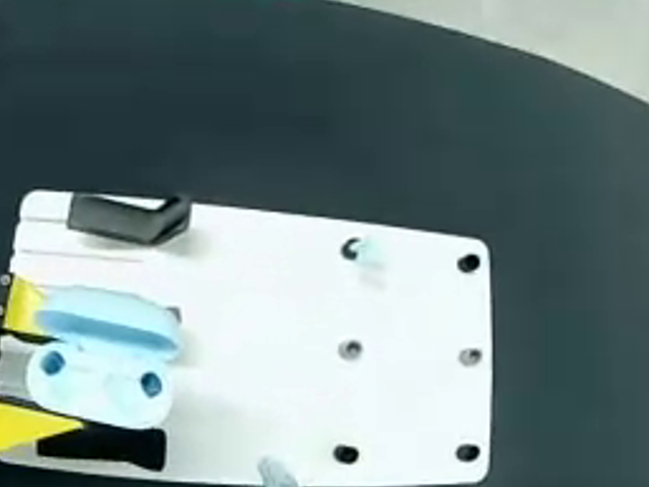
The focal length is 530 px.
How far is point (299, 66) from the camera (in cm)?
35.1
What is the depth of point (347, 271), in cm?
31.6
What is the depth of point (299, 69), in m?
0.351
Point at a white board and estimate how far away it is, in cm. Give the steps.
Pixel: (273, 382)
Edge pixels: (239, 482), (263, 214)
Span in pixels = sqrt((263 - 239)**2 + (482 - 214)**2) = 269 px
Physical span ~ 15.6 cm
Distance from the camera = focal length * physical span / span in pixels = 530 * 15.6 / 269 = 30.7 cm
